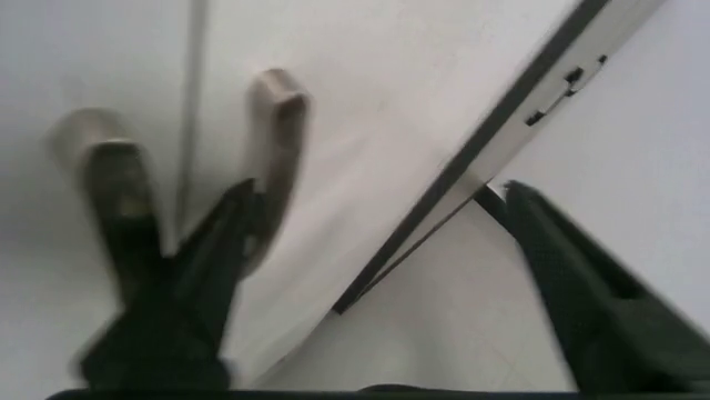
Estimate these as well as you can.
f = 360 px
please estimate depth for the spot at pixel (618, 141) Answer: 98.8cm
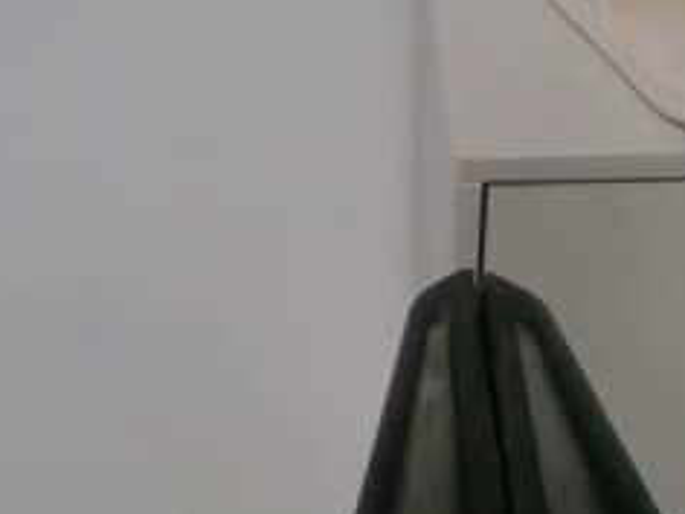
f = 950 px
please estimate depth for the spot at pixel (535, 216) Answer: 31.0cm
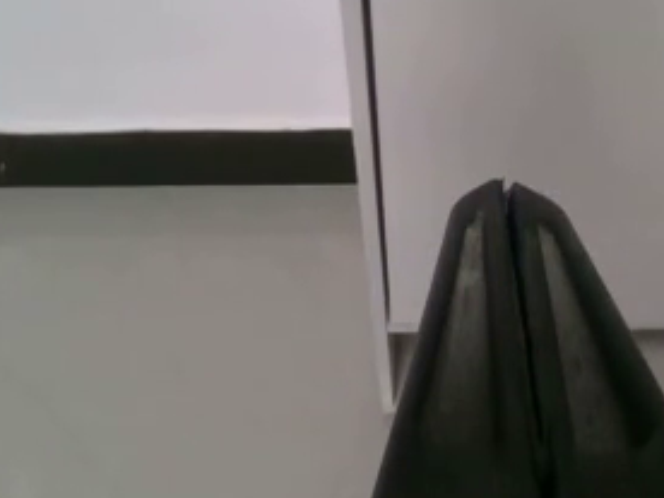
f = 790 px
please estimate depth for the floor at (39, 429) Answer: 59.0cm
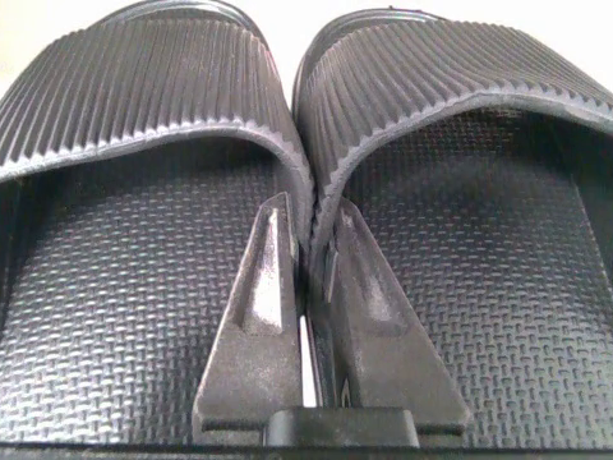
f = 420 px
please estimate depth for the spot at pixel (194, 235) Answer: 15.4cm
